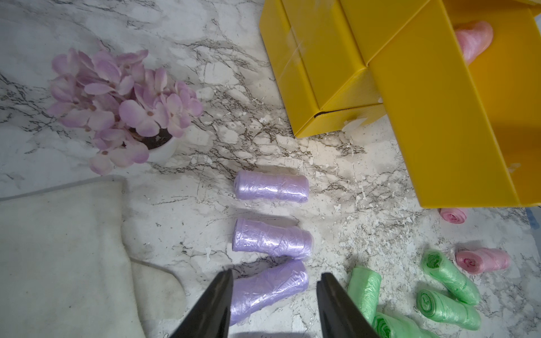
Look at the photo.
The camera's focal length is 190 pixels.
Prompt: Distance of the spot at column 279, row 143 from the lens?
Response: Its depth is about 30.0 cm.

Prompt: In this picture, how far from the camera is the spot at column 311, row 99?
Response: The camera is 24.8 cm from the spot at column 311, row 99.

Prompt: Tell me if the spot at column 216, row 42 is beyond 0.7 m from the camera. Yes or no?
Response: no

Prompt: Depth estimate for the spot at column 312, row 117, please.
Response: Its depth is about 25.7 cm.

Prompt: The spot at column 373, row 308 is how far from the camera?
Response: It's roughly 25.0 cm from the lens.

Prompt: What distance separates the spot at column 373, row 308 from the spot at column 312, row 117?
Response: Straight line: 25.1 cm.

